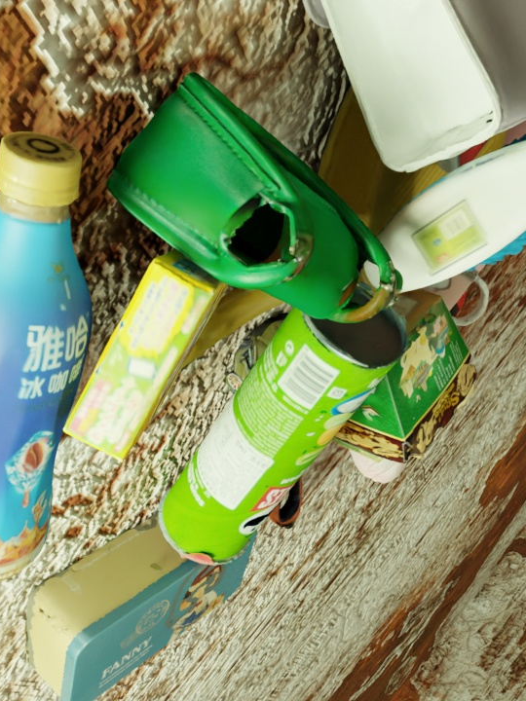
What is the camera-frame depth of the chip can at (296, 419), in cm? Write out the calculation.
Edges: (388, 306), (187, 558)
Actual span across the view ≈ 20.8 cm
Span in pixels = √((388 − 187)² + (558 − 306)²) = 322 px
Focal length ≈ 890 px
Depth = focal length × actual span / span in pixels = 890 × 20.8 / 322 = 57.5 cm
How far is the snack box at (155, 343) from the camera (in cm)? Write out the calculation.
Edges: (194, 265), (92, 447)
Actual span across the view ≈ 10.4 cm
Span in pixels = √((194 − 92)² + (447 − 265)²) = 209 px
Depth = focal length × actual span / span in pixels = 890 × 10.4 / 209 = 44.3 cm
